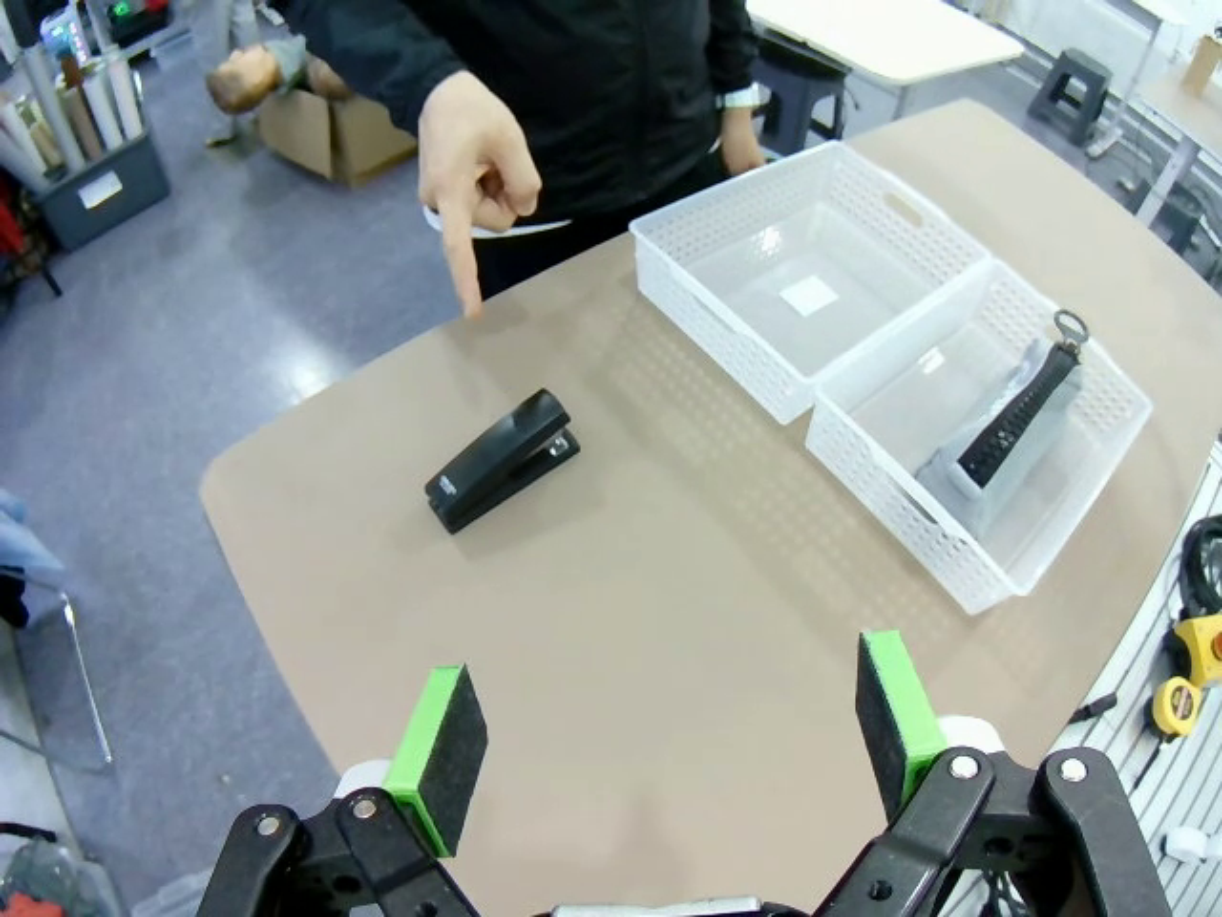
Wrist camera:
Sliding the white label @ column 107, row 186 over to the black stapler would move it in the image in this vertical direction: down.
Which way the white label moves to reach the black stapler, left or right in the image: right.
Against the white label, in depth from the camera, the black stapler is closer.
